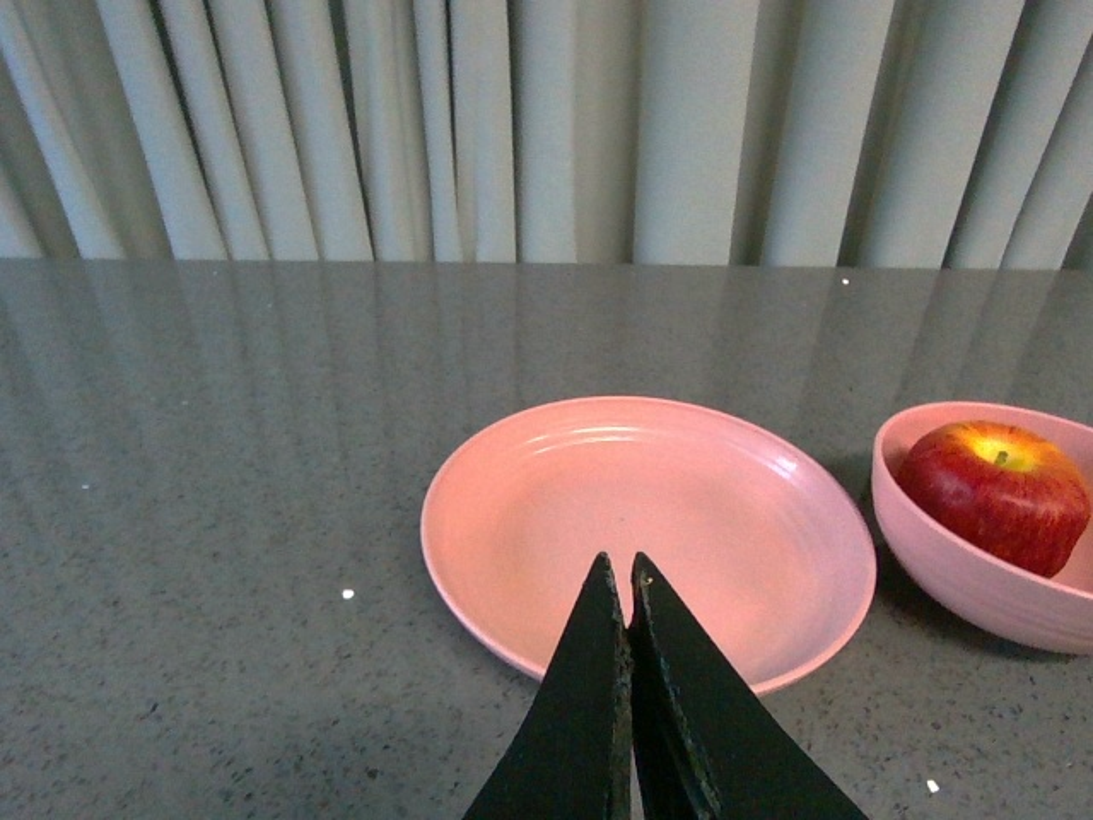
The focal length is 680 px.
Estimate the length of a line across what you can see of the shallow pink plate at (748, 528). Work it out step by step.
Actual size ~ 19.0 cm
Edges: (423, 526), (873, 557)
Size in pixels = sqrt((873 - 423)**2 + (557 - 526)**2) = 451 px
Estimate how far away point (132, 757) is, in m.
0.23
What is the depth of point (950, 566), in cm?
25.3
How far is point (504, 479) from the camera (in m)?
0.35
